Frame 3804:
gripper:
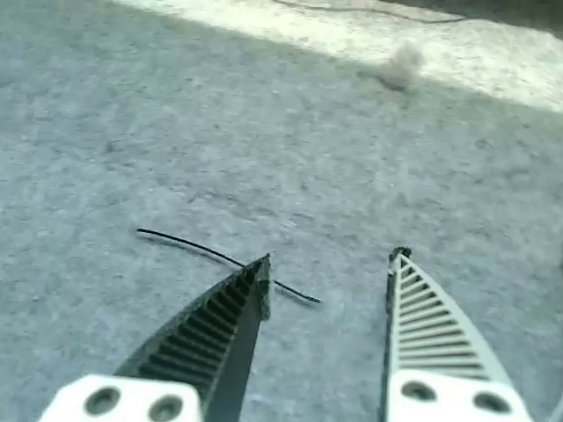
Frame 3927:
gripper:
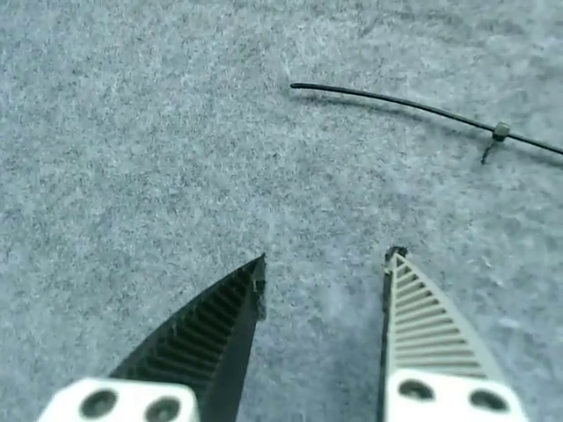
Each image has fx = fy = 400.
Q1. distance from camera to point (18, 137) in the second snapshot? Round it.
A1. 21 cm

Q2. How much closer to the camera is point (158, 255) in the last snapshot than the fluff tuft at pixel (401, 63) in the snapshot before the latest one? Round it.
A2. 10 cm

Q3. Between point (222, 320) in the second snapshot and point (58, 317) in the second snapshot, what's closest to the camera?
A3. Point (222, 320) in the second snapshot

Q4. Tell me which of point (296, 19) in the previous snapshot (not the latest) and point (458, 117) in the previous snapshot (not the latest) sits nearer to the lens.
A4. Point (458, 117) in the previous snapshot (not the latest)

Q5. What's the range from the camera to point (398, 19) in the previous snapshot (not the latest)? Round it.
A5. 29 cm

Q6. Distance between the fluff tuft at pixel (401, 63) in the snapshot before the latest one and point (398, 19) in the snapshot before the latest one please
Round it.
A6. 4 cm

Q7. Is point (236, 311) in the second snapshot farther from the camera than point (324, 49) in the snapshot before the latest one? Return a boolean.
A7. False

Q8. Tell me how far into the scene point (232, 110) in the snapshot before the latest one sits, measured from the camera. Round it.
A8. 26 cm

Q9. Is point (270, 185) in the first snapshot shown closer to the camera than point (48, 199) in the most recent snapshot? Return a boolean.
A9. False

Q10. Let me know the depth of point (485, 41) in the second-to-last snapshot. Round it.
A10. 27 cm

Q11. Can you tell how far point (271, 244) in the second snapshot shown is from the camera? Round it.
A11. 15 cm

